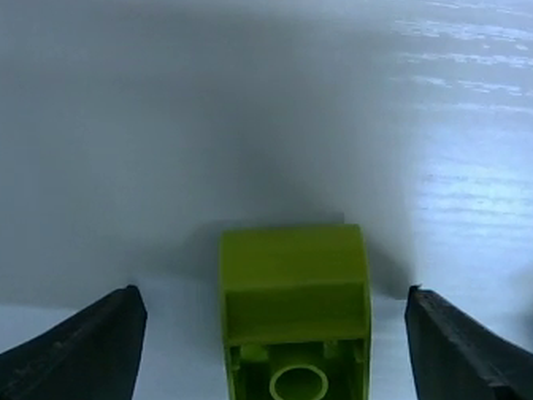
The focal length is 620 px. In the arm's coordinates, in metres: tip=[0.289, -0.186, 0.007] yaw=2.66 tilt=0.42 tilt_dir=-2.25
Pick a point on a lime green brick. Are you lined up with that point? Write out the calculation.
Lime green brick: at (295, 294)
Spot straight below the gripper: (271, 301)
Offset right in the picture ≈ 0.005 m
Offset up in the picture ≈ 0.012 m
Picture right, in the arm's axes = (cos(yaw), sin(yaw)) = (cos(2.66), sin(2.66)) = (-0.886, 0.463)
Picture up, in the arm's axes = (-sin(yaw), cos(yaw)) = (-0.463, -0.886)
Move = offset right * picture right + offset up * picture up = 0.005 * (-0.886, 0.463) + 0.012 * (-0.463, -0.886) = (-0.010, -0.008) m
Target = tip + move = (0.289, -0.186) + (-0.010, -0.008) = (0.279, -0.194) m
Length of the move = sqrt((-0.010)^2 + (-0.008)^2) = 0.013 m
Lined up (within 0.02 m)? 0.013 < 0.02, so yes
